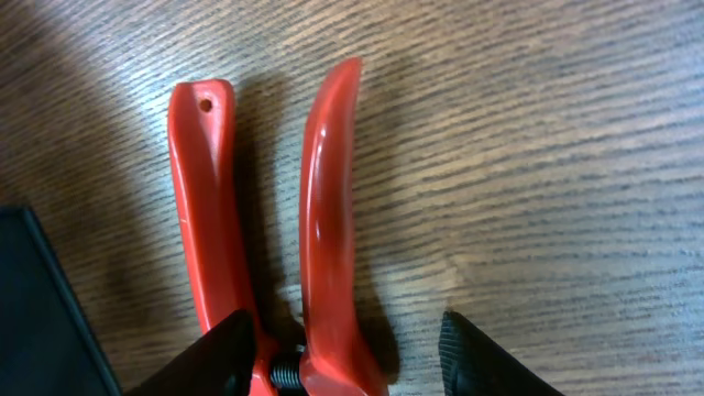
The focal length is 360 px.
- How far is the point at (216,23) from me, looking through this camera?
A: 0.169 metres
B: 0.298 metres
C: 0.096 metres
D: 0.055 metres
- C
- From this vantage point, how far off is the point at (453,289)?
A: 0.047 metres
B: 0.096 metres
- B
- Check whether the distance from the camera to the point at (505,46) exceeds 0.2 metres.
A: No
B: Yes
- A
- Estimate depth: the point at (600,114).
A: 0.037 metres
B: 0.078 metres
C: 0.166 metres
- B
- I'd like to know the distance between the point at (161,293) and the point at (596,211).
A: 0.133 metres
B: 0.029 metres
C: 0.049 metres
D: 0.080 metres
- A
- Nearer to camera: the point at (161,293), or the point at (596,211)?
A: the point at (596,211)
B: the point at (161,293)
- A
